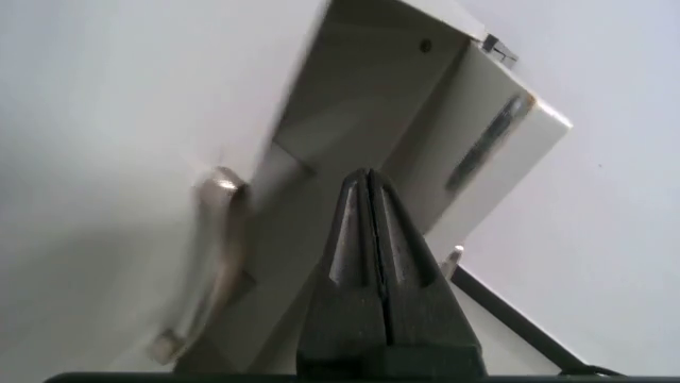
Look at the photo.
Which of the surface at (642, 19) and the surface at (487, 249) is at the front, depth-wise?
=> the surface at (642, 19)
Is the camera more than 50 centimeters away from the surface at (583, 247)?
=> yes
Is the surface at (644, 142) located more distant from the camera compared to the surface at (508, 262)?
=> no
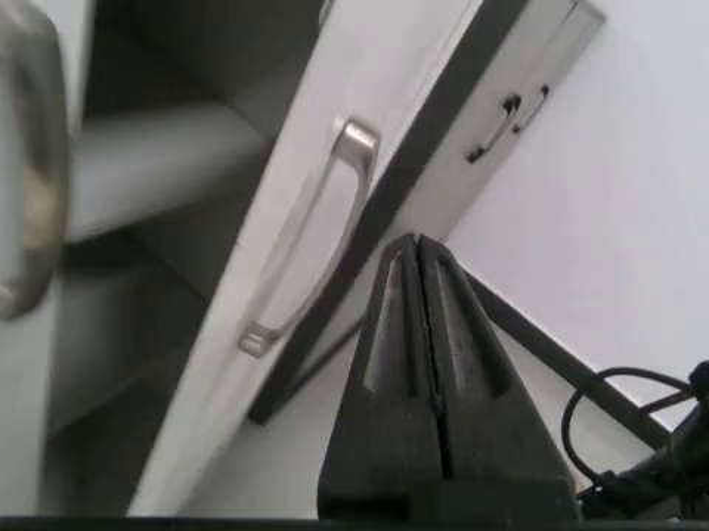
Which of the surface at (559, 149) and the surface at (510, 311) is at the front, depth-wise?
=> the surface at (559, 149)
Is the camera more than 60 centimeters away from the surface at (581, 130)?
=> yes
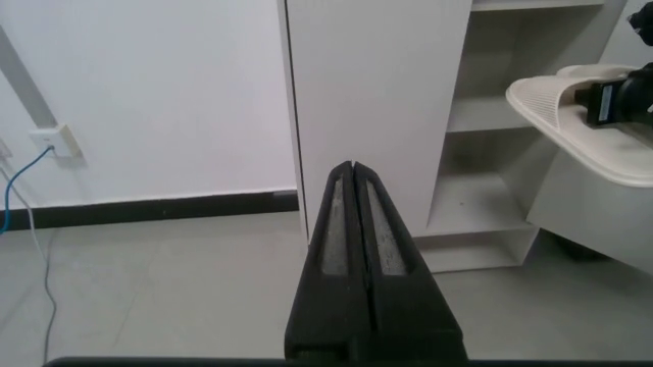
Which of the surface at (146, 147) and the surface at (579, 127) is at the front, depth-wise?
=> the surface at (579, 127)
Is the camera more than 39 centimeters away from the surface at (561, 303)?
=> yes
